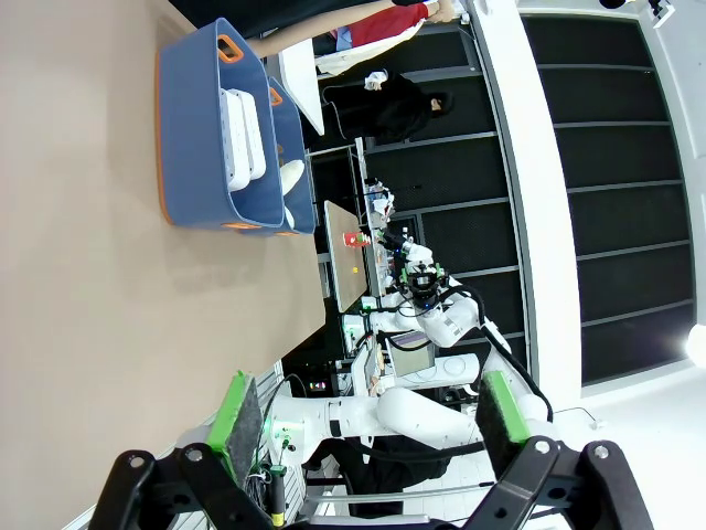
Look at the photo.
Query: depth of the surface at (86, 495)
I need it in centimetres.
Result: approximately 24.0 cm
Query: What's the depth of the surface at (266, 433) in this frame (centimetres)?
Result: approximately 92.4 cm
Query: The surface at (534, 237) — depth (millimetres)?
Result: approximately 4089 mm
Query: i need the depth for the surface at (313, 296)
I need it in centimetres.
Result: approximately 107.6 cm
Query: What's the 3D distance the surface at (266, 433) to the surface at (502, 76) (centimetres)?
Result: approximately 459.0 cm
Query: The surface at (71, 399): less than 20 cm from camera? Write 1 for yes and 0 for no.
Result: 0
